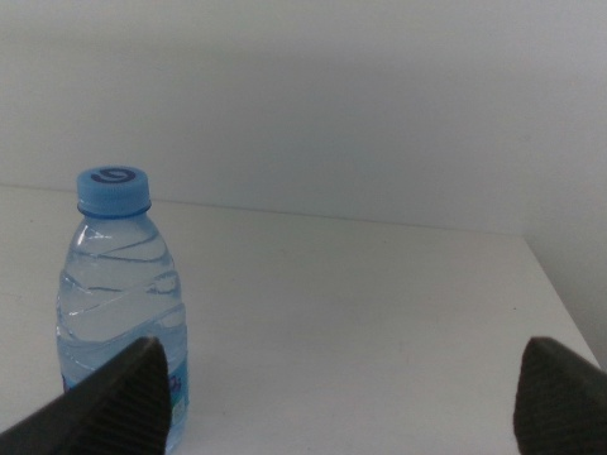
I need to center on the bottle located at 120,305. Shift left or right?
My answer: left.
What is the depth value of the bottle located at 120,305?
It's about 275 millimeters away.
